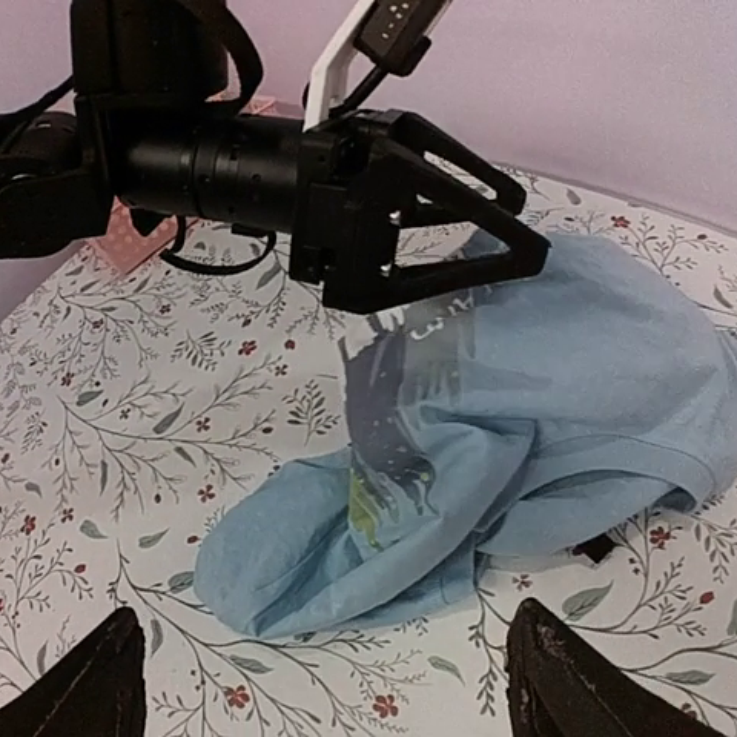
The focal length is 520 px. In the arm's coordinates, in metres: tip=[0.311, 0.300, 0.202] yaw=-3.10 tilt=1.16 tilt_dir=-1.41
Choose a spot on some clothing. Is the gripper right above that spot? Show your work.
Clothing: pixel (550, 406)
Spot straight below the gripper: (429, 693)
Offset right in the picture ≈ 0.080 m
Offset up in the picture ≈ 0.109 m
Picture right, in the arm's axes = (cos(yaw), sin(yaw)) = (cos(-3.10), sin(-3.10)) = (-0.999, -0.042)
Picture up, in the arm's axes = (-sin(yaw), cos(yaw)) = (0.042, -0.999)
Move = offset right × picture right + offset up × picture up = 0.080 × (-0.999, -0.042) + 0.109 × (0.042, -0.999) = (-0.075, -0.112) m
Goal = tip + move = (0.311, 0.300) + (-0.075, -0.112) = (0.236, 0.188) m
Length of the move = √((-0.075)² + (-0.112)²) = 0.135 m
Lined up (within 0.02 m)? 0.135 ≥ 0.02, so no
